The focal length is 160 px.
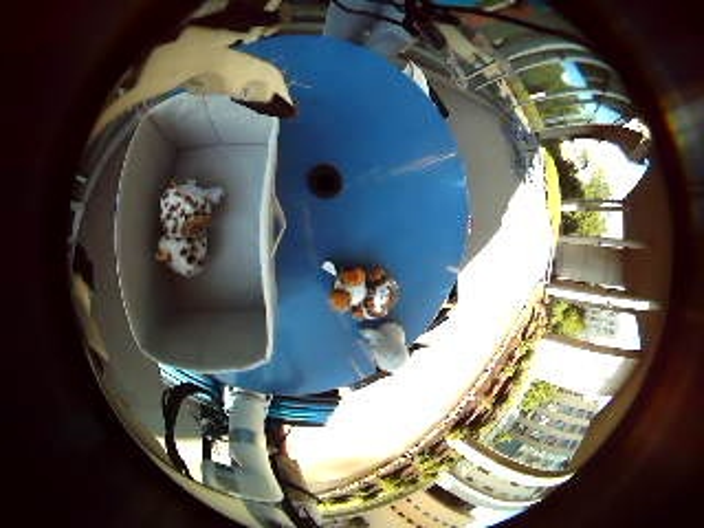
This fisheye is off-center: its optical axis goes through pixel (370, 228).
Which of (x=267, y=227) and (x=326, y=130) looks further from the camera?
(x=326, y=130)

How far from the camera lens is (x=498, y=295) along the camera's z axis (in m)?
2.54

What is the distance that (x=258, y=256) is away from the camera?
0.26m

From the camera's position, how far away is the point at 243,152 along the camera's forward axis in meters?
0.23

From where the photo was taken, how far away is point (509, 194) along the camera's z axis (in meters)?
2.62

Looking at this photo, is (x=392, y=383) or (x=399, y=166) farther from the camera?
(x=392, y=383)

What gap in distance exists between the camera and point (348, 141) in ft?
1.11

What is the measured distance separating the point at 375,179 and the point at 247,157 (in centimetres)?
27.6

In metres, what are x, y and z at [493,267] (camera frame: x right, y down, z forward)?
(2.051, 0.372, 2.287)

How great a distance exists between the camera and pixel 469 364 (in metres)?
2.27

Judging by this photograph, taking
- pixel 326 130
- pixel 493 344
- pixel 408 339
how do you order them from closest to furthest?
pixel 326 130 < pixel 408 339 < pixel 493 344

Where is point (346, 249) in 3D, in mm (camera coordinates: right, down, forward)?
(-48, 12, 357)

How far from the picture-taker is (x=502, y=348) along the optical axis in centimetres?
312.7

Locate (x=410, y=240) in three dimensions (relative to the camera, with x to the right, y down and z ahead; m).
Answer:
(0.113, -0.009, 0.439)

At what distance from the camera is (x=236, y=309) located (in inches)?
9.51

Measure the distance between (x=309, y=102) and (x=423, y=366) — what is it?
227.4 centimetres

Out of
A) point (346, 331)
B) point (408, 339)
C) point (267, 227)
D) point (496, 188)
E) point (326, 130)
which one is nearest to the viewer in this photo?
point (267, 227)

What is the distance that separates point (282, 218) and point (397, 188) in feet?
0.98

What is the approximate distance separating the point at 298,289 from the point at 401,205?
0.32 m

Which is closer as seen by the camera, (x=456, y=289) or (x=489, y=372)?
(x=456, y=289)

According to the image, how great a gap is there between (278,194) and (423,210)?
37.2 cm

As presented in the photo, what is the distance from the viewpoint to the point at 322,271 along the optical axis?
1.101ft

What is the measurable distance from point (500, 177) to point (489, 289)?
2.01 meters
